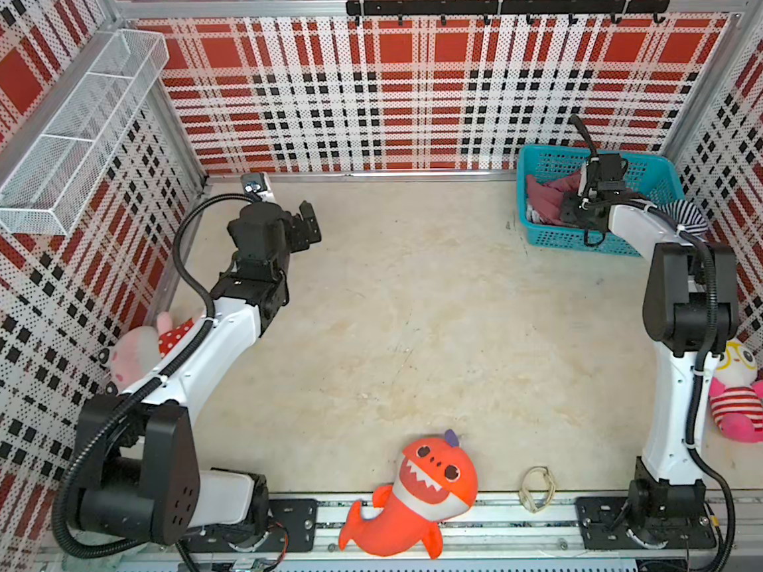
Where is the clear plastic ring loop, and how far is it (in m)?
(539, 468), 0.797 m
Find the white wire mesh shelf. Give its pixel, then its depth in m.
(47, 194), 0.698 m
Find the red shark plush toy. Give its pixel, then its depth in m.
(440, 467), 0.722 m
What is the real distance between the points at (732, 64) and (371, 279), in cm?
86.3
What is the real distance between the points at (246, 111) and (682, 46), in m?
0.957
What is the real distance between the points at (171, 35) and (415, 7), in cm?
49.3
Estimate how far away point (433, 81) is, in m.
1.083
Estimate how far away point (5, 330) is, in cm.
67.9
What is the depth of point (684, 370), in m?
0.610
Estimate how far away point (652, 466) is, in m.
0.659
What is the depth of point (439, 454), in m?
0.744
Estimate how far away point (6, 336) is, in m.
0.683
